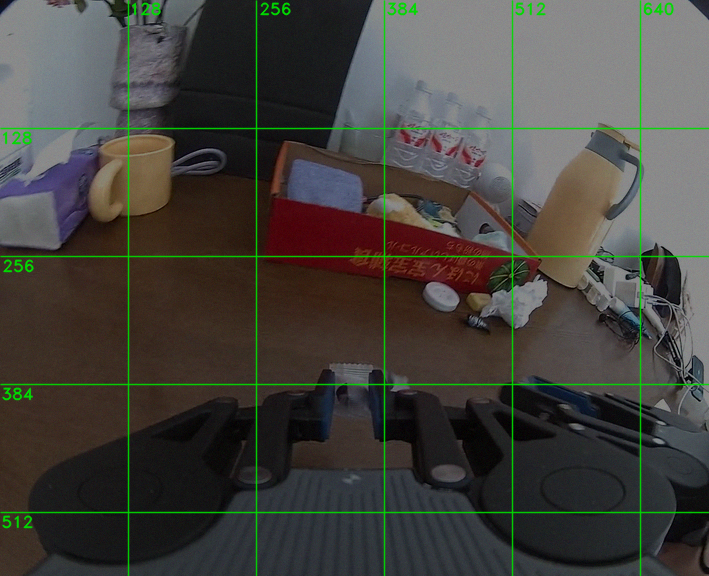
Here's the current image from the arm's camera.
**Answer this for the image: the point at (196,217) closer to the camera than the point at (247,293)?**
no

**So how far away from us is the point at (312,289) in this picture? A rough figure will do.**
12 inches

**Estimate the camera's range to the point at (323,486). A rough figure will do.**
2 inches

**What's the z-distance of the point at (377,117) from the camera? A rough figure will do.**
22 inches

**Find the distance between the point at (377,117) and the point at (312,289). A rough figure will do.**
16 inches

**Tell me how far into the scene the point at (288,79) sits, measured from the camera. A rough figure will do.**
16 inches

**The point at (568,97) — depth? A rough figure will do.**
20 inches

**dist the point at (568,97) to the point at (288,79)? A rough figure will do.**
23 inches

